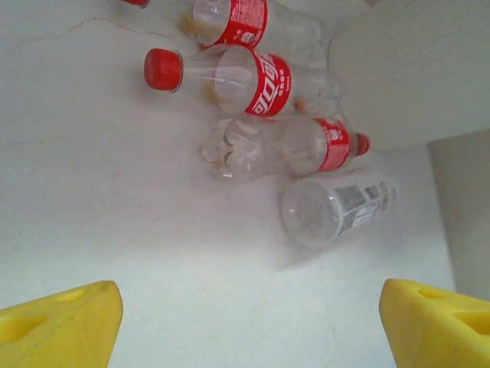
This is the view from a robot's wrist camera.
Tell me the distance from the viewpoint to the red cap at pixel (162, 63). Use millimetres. 218 mm
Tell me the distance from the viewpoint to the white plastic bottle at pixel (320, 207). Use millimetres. 289 mm
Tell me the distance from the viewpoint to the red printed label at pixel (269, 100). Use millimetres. 277 mm
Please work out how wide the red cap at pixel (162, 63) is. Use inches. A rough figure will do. 1 in
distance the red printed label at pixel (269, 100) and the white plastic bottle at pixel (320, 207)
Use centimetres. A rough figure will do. 11 cm
